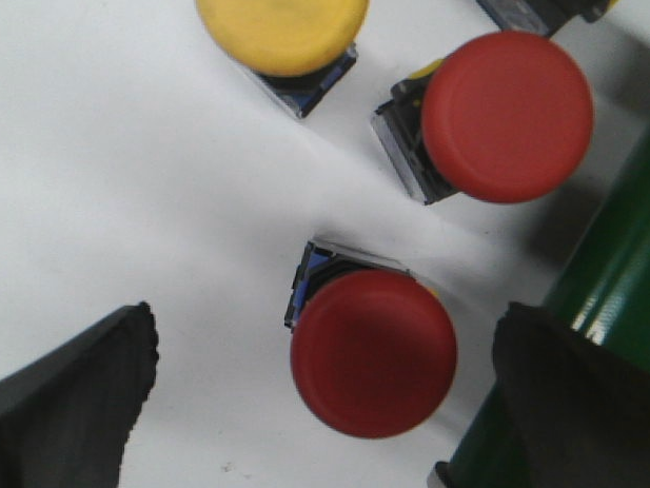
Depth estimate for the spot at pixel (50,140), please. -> 180 millimeters
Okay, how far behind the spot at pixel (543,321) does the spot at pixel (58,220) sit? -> 86 millimeters
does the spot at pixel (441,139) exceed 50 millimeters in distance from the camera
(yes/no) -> yes
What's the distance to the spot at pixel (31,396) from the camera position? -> 70 millimeters
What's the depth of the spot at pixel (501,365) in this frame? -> 111 millimeters
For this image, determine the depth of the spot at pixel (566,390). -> 86 millimeters
